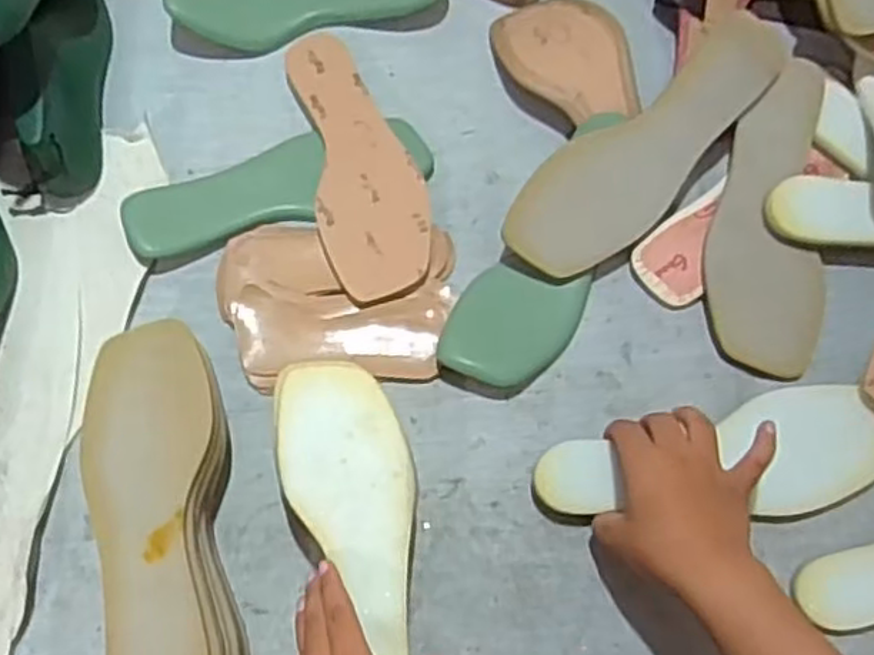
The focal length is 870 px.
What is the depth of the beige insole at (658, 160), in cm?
64.4
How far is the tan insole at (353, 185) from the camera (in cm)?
68.0
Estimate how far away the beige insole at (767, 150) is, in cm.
64.5
